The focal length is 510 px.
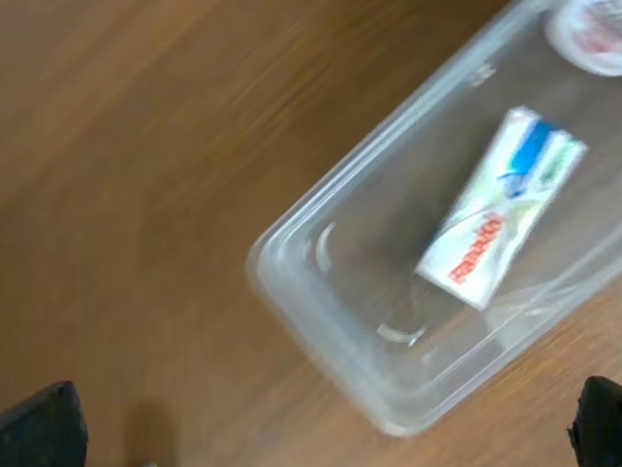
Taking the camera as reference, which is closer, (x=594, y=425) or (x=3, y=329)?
(x=594, y=425)

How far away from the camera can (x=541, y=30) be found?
33.7 centimetres

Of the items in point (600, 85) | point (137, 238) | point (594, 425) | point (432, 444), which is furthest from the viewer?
point (137, 238)

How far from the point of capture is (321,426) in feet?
1.223

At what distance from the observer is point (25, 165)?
396mm

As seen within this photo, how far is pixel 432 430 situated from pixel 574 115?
0.241 meters

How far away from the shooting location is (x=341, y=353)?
368mm

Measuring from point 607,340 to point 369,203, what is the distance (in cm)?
18.9

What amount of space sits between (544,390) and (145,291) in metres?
0.297

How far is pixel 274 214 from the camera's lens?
371 mm

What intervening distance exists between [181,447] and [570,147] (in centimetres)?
34.6

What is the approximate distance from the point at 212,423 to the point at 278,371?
65 mm

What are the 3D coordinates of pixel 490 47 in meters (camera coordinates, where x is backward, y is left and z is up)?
(-0.343, -0.124, 0.128)

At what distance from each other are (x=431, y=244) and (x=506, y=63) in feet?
0.441

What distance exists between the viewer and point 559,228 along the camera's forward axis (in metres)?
0.342

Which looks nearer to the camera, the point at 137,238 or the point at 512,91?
the point at 512,91

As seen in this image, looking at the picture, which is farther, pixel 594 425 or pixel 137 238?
pixel 137 238

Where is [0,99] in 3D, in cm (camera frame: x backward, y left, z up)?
(-39.6, 23.6, 10.2)

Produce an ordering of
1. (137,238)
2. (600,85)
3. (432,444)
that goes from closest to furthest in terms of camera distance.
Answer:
1. (600,85)
2. (432,444)
3. (137,238)

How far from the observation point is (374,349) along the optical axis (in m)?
0.365

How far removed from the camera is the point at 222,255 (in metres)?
0.378

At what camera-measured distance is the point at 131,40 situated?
0.379 metres

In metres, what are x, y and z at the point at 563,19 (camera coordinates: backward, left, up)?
(-0.293, -0.150, 0.127)
